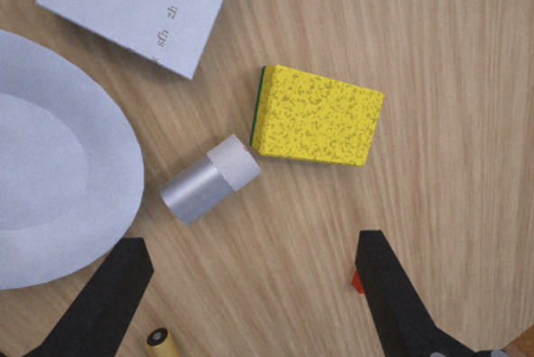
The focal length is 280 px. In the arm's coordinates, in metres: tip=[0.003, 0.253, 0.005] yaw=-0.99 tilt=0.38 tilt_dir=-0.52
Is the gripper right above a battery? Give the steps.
Battery: at (209, 181)
Where the gripper would land: (221, 185)
Error right in the picture ≈ -0.007 m
Error up in the picture ≈ 0.004 m
Picture right, in the arm's axes = (cos(yaw), sin(yaw)) = (cos(-0.99), sin(-0.99)) = (0.549, -0.836)
Picture up, in the arm's axes = (-sin(yaw), cos(yaw)) = (0.836, 0.549)
Move = error right · picture right + error up · picture up = -0.007 · (0.549, -0.836) + 0.004 · (0.836, 0.549) = (0.000, 0.008) m
Goal = tip + move = (0.003, 0.253) + (0.000, 0.008) = (0.003, 0.261) m
Distance to move = √(0.000² + 0.008²) = 0.008 m
Lined up (within 0.02 m)? 0.008 < 0.02, so yes
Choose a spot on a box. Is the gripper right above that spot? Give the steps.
Box: at (142, 5)
Where the gripper would land: (221, 185)
Error right in the picture ≈ -0.030 m
Error up in the picture ≈ 0.100 m
Picture right, in the arm's axes = (cos(yaw), sin(yaw)) = (cos(-0.99), sin(-0.99)) = (0.549, -0.836)
Picture up, in the arm's axes = (-sin(yaw), cos(yaw)) = (0.836, 0.549)
Move = error right · picture right + error up · picture up = -0.030 · (0.549, -0.836) + 0.100 · (0.836, 0.549) = (0.067, 0.080) m
Goal = tip + move = (0.003, 0.253) + (0.067, 0.080) = (0.070, 0.333) m
Distance to move = √(0.067² + 0.080²) = 0.104 m
Lined up (within 0.02 m)? 0.104 ≥ 0.02, so no
